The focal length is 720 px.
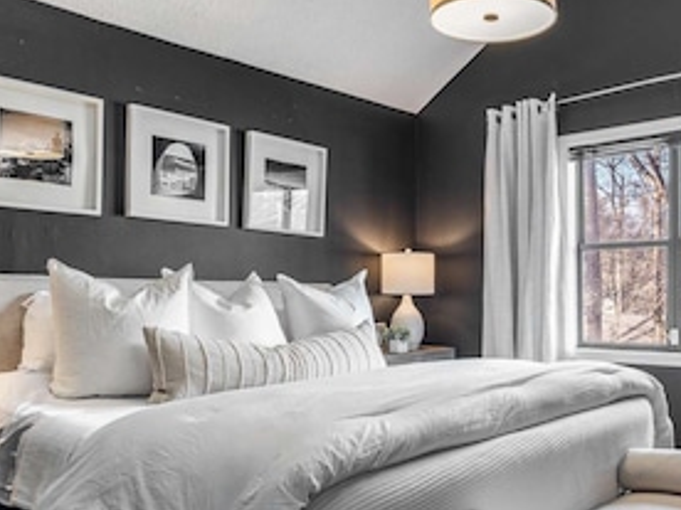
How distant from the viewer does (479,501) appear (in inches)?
67.1

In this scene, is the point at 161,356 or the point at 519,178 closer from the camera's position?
the point at 161,356

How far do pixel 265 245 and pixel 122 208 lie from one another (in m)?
0.79

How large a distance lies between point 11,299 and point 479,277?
250 cm

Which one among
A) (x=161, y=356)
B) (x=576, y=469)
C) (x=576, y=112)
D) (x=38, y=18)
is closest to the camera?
(x=576, y=469)

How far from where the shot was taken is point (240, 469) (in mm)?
1601

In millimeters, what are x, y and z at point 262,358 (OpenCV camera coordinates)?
(-262, 376, 2657)

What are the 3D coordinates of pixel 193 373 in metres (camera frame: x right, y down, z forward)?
(-0.47, 0.40, 2.51)

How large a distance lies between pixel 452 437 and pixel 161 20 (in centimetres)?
263

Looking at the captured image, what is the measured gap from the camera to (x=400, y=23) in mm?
4073

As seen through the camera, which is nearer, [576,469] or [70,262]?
[576,469]

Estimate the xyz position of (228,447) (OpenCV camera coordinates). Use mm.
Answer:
(-244, 439, 1683)

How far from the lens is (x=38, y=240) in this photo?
10.8 ft

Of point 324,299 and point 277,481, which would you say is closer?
point 277,481

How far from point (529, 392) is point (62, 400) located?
5.23 ft

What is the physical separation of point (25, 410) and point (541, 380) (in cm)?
165

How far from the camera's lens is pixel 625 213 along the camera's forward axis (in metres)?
3.83

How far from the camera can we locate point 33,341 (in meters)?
2.95

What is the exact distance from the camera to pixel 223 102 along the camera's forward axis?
3.88 metres

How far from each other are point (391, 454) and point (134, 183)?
7.54ft

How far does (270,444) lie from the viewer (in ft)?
5.30

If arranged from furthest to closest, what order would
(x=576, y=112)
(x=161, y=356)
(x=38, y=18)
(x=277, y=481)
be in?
(x=576, y=112)
(x=38, y=18)
(x=161, y=356)
(x=277, y=481)

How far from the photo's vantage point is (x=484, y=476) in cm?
173
